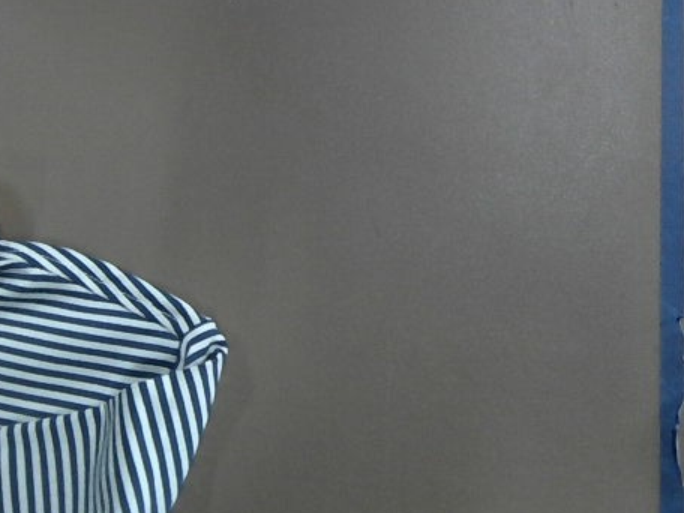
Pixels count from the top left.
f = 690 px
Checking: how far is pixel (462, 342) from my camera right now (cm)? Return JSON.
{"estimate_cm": 29.9}
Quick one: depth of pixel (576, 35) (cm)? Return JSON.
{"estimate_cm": 31.8}
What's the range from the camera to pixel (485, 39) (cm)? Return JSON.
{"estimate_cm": 32.4}
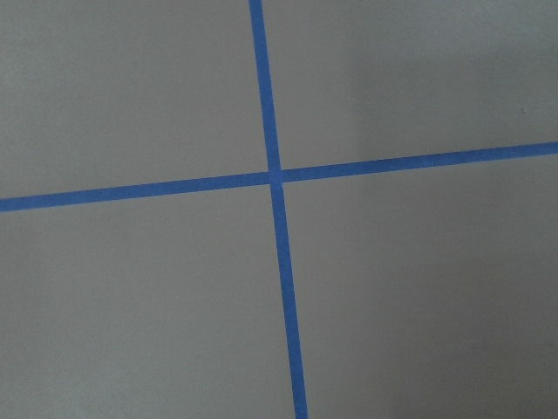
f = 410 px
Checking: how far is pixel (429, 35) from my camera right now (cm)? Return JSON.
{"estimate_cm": 32.7}
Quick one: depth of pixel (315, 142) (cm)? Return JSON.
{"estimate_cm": 32.3}
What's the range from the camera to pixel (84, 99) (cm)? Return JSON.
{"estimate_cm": 31.7}
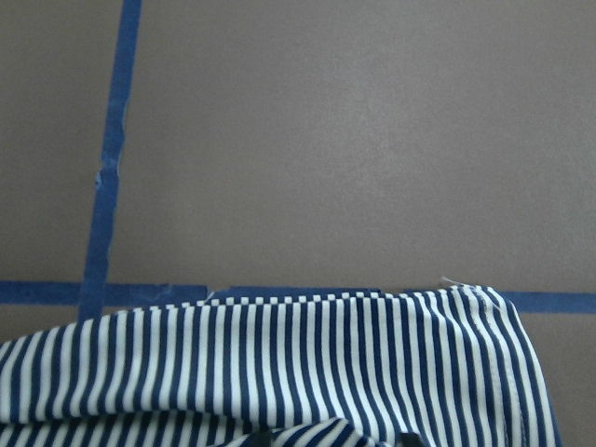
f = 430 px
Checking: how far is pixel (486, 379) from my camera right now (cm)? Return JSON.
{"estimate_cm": 18.4}
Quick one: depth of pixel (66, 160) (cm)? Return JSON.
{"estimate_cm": 20.2}
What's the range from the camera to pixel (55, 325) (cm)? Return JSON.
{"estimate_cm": 18.0}
